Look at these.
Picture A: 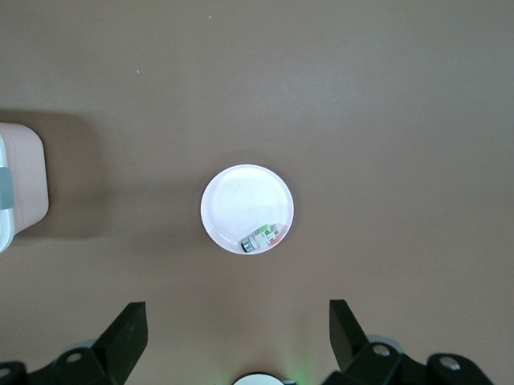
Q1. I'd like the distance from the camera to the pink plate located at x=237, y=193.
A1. 24.7 in

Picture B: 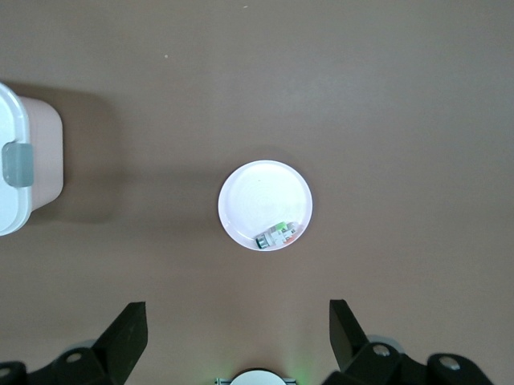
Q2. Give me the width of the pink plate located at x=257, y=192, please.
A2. 7.4 in

